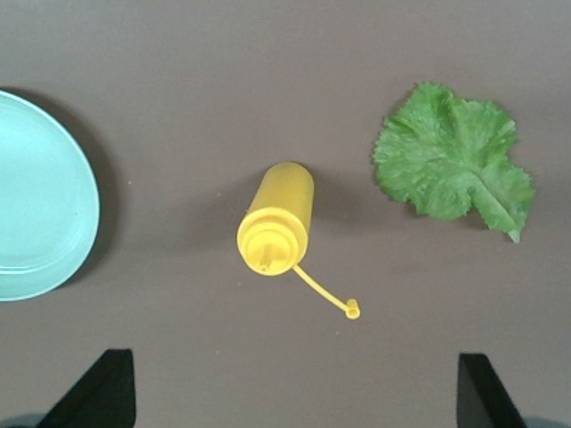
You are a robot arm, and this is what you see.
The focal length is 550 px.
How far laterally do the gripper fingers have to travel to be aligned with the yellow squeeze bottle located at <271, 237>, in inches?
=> left by 1.2 in
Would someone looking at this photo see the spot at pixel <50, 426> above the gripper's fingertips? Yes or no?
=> no
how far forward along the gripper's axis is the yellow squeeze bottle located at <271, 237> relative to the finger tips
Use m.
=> 0.193 m
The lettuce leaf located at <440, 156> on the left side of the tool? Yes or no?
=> no
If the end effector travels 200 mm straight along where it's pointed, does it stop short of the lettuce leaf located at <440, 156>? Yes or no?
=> yes
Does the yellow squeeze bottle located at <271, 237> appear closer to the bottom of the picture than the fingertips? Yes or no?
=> no
